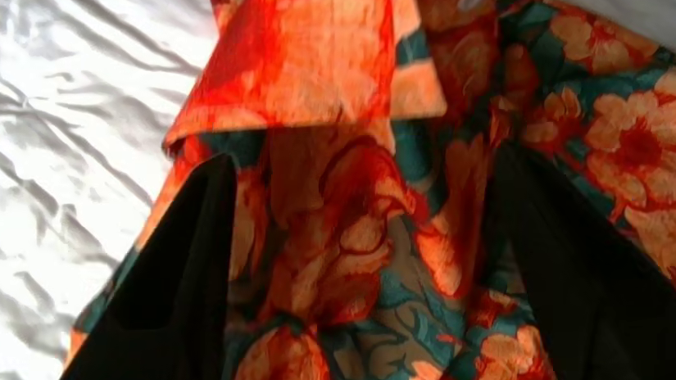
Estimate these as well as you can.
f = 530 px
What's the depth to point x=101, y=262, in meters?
0.469 meters
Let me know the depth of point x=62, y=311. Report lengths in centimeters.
45.7 centimeters
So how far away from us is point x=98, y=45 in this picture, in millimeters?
549 millimeters
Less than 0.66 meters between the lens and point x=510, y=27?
Yes
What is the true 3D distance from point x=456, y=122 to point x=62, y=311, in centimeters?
37.7 centimeters
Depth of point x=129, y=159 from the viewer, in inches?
19.7 inches
